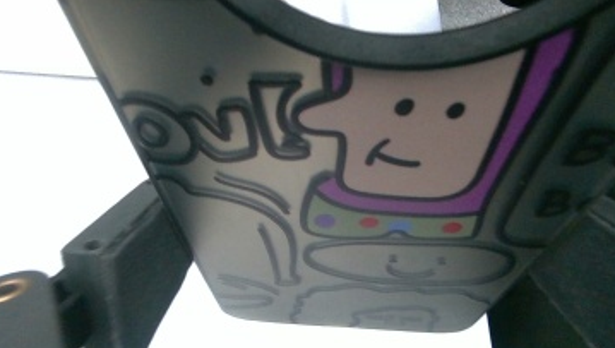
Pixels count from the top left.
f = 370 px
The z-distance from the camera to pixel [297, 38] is 4cm.
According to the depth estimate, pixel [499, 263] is 7cm from the camera.
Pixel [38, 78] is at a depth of 24cm.
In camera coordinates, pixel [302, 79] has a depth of 4cm.
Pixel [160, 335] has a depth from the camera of 17cm.
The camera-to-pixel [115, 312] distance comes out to 7cm.
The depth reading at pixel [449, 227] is 6cm.
